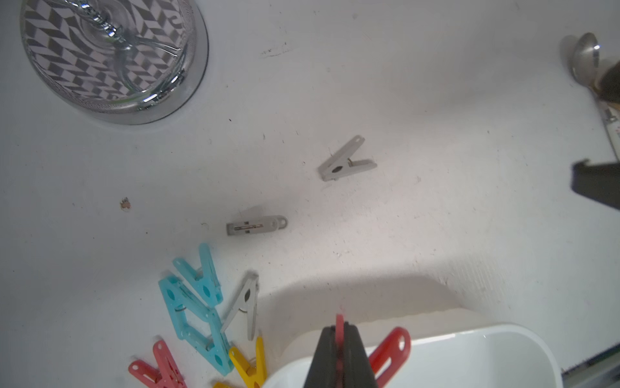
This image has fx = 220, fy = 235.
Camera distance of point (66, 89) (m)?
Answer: ~0.192 meters
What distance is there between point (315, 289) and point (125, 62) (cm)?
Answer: ~27.2 centimeters
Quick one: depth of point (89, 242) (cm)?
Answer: ~21.0 centimeters
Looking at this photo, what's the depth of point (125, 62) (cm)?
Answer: ~20.3 centimeters
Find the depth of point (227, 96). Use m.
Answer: ~0.227 meters
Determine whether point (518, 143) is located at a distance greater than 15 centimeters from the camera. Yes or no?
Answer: yes
